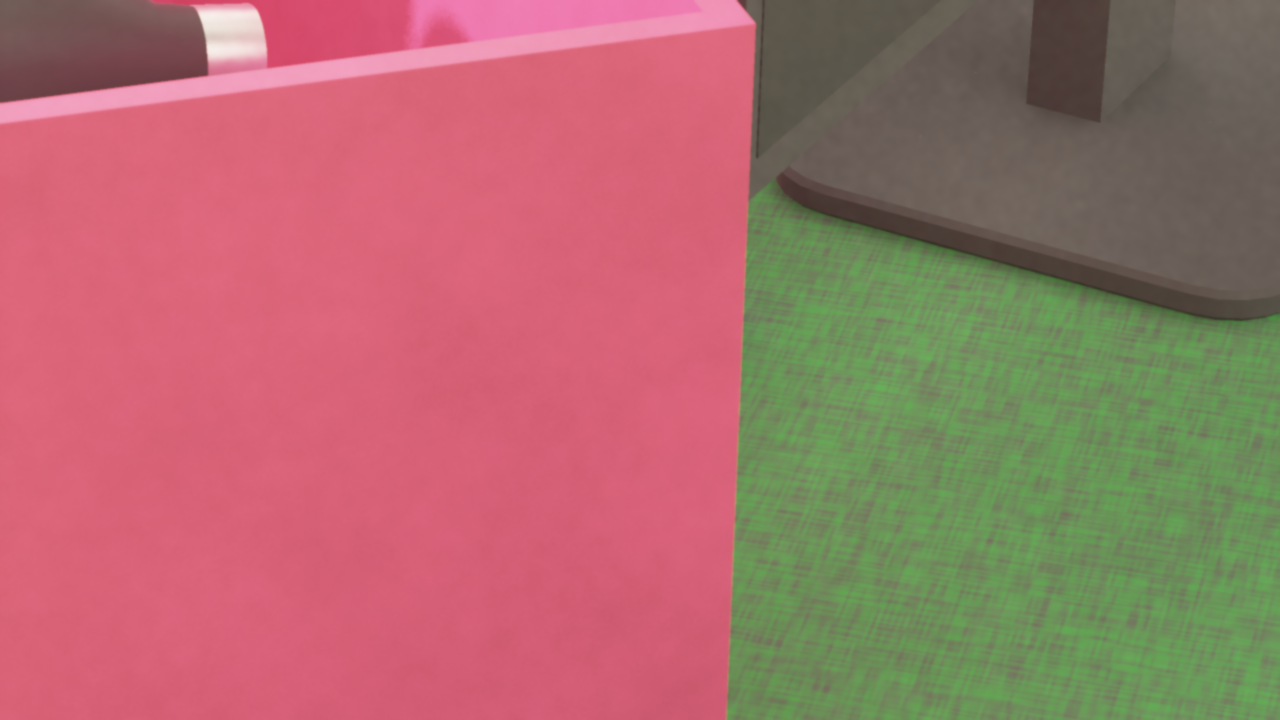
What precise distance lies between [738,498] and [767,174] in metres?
0.108

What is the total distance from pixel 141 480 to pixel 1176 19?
1.900 ft

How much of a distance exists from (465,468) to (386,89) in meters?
0.100

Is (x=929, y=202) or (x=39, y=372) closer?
(x=39, y=372)

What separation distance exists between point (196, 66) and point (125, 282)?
221 millimetres

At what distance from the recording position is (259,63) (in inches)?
49.75

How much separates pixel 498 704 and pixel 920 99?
1.383ft

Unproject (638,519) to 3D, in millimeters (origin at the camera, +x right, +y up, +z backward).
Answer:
(0, -37, -1121)

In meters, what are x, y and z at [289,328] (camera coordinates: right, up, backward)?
(-0.077, 0.007, -1.064)

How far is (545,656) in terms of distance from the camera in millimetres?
1131

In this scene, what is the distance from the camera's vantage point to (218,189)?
1041 millimetres

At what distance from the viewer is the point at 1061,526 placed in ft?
4.288

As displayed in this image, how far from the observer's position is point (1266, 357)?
54.71 inches

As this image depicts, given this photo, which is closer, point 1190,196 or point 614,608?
point 614,608

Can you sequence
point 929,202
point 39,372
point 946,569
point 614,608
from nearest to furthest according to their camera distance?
point 39,372, point 614,608, point 946,569, point 929,202

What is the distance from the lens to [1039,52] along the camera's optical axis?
58.76 inches

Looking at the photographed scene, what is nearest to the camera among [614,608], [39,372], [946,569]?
[39,372]

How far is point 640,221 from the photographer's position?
1.081 m

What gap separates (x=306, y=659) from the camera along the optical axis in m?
1.108

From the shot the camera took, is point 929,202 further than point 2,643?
Yes

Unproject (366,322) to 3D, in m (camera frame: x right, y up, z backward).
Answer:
(-0.060, 0.008, -1.070)

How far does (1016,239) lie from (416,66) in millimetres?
416

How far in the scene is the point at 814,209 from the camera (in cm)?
145.7
